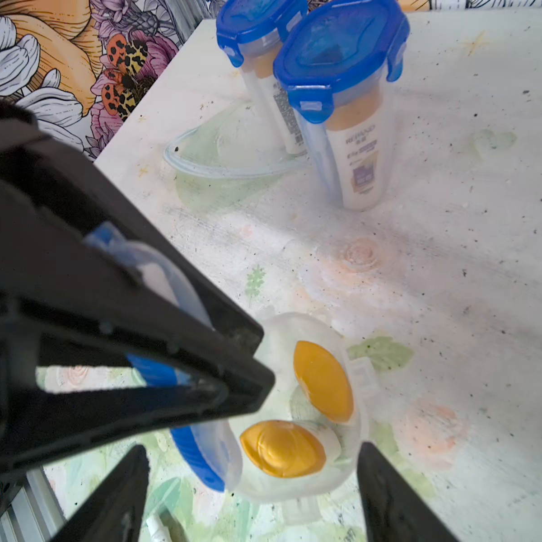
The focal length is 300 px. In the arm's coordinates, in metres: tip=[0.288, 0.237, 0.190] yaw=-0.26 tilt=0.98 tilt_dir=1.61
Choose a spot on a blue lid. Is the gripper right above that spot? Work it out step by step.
Blue lid: pixel (350, 36)
Going straight down, the gripper lands at: (301, 452)
Gap right in the image: about 0.057 m
Gap up in the image: about 0.233 m
Image right, in the arm's axes = (cos(yaw), sin(yaw)) = (cos(-0.26), sin(-0.26)) = (0.966, -0.257)
Image up, in the arm's axes = (-sin(yaw), cos(yaw)) = (0.257, 0.966)
Move = gap right * image right + gap up * image up = 0.057 * (0.966, -0.257) + 0.233 * (0.257, 0.966) = (0.115, 0.210) m
New position = tip + move = (0.288, 0.237) + (0.115, 0.210) = (0.403, 0.447) m
Length of the move = sqrt(0.115^2 + 0.210^2) = 0.239 m
Lined up (within 0.02 m)? 0.239 >= 0.02, so no
